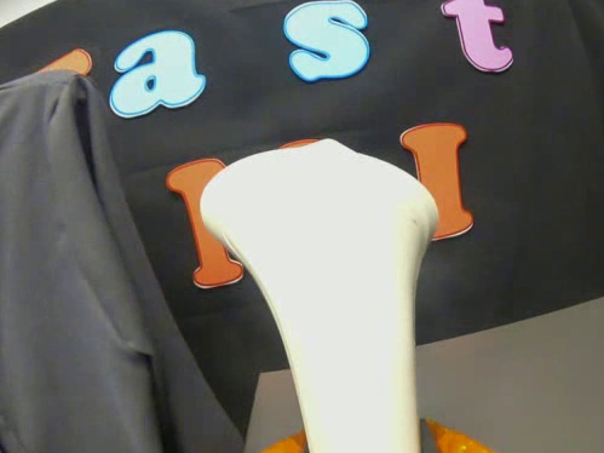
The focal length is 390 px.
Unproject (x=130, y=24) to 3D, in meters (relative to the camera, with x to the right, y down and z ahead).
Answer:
(-0.468, -0.594, 0.790)

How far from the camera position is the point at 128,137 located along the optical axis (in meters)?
0.814

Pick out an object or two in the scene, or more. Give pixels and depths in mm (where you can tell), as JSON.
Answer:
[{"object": "dark grey shirt", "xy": [9, 299]}, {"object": "cream-white garment steamer", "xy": [340, 324], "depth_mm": 113}, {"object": "flat grey table", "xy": [600, 384], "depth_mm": 294}]

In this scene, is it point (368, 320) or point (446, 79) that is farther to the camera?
point (446, 79)

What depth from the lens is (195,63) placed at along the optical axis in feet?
2.690

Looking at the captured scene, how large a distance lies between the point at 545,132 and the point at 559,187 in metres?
0.192

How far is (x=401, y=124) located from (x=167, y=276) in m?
0.691

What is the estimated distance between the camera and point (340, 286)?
117mm

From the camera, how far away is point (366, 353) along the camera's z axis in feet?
0.359

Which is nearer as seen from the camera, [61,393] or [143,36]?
[61,393]

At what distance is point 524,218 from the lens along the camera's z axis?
963 millimetres

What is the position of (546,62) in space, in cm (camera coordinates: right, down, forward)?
(70.6, -60.3, 91.0)

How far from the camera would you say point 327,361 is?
111mm

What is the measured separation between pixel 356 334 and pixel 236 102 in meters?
0.832

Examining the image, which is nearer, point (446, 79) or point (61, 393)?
point (61, 393)

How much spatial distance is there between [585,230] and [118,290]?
1227mm

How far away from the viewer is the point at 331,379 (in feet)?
0.356

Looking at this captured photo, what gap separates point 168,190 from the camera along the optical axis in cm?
83.9
